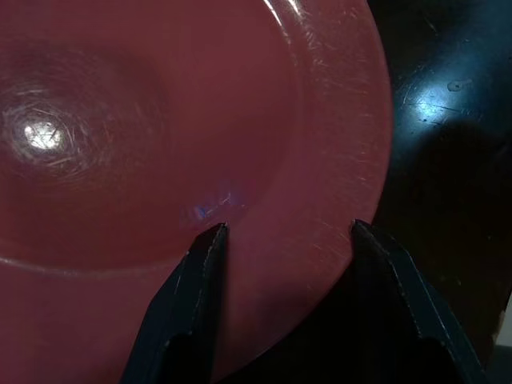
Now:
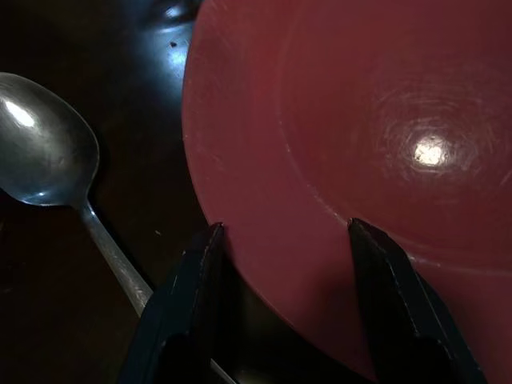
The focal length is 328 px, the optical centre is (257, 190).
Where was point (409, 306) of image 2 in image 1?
on the gripper
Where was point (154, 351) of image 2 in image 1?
on the gripper
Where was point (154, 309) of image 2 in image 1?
on the gripper
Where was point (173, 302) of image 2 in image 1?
on the gripper
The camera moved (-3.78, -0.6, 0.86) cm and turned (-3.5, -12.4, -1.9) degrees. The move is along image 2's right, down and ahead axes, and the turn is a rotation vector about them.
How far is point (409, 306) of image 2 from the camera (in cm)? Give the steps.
In image 1: it moves with the camera, so can't triangulate
Depth by eye ≈ 7.1 cm
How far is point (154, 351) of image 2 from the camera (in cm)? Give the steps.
In image 1: it moves with the camera, so can't triangulate
Depth by eye ≈ 6.4 cm
